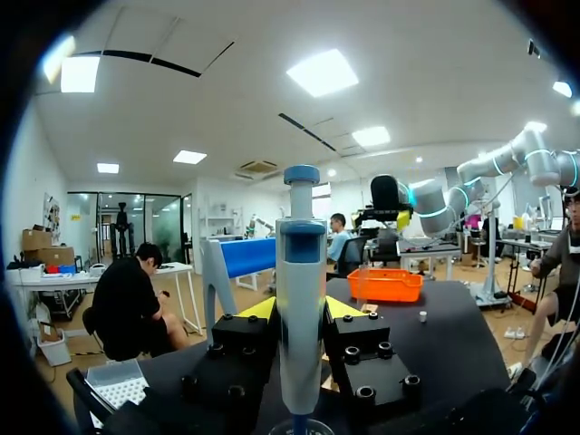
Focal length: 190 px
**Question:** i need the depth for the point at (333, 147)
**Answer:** 355.9 cm

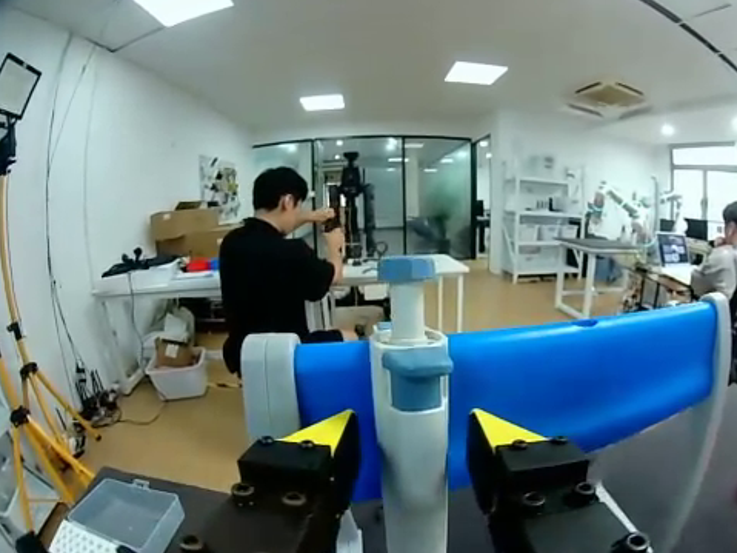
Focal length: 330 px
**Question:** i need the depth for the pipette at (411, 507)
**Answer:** 8.6 cm

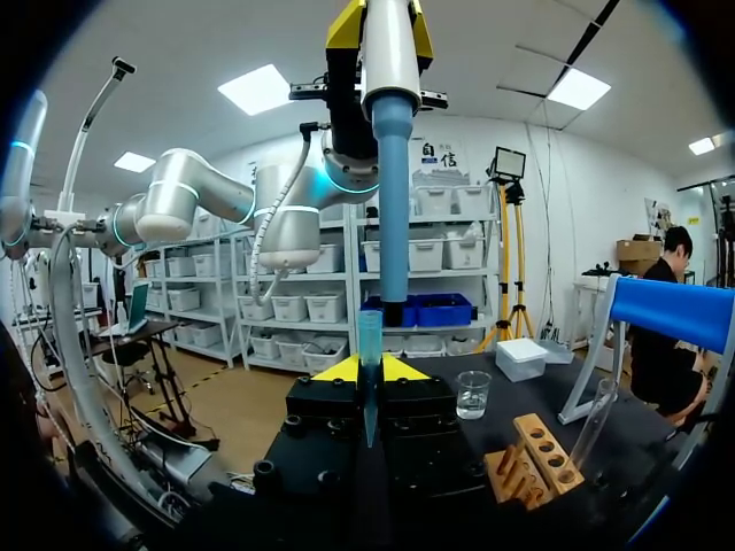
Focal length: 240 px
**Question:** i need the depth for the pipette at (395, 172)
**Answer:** 8.4 cm

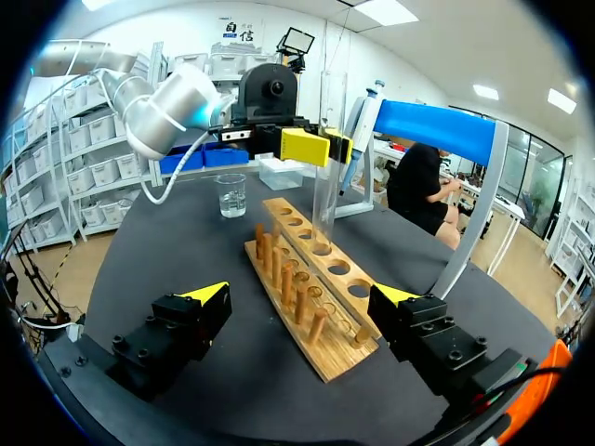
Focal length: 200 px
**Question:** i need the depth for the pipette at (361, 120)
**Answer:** 29.5 cm

